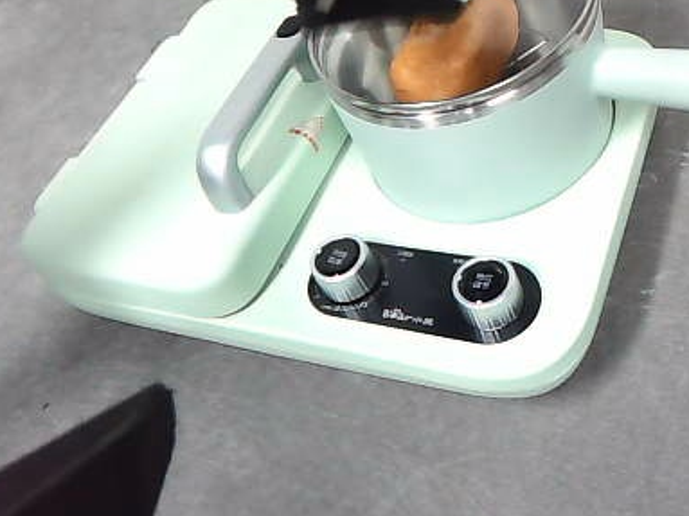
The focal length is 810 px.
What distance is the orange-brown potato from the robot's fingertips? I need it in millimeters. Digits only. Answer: 324
